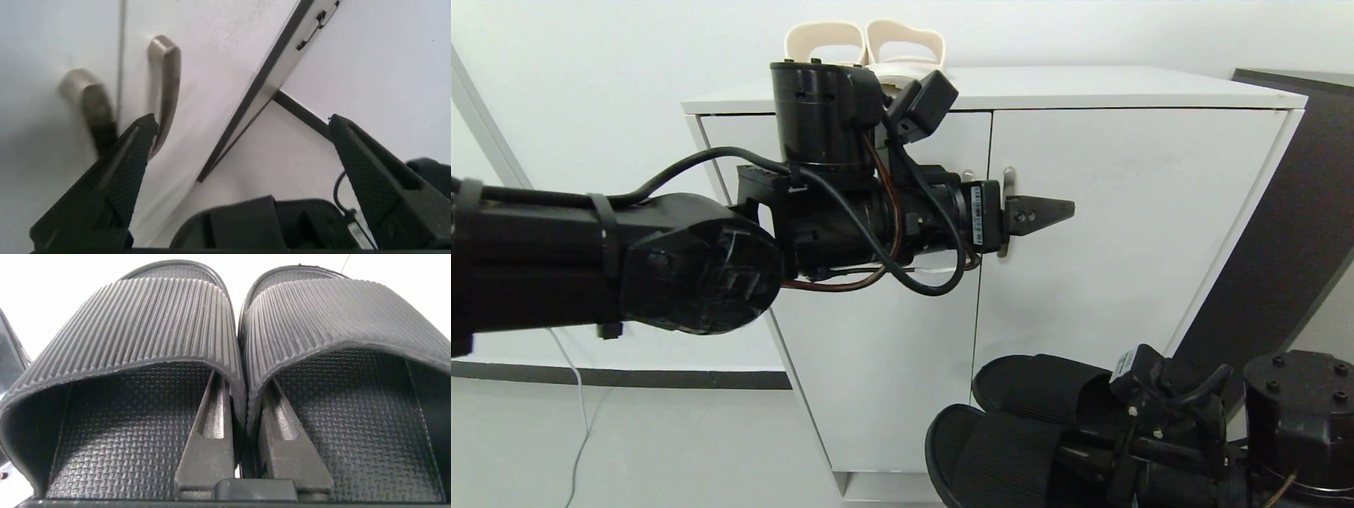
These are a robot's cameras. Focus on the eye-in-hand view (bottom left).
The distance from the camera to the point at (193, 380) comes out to 0.113 meters.
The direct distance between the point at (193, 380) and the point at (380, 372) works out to 0.092 meters.
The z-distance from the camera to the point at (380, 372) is 0.113 meters.
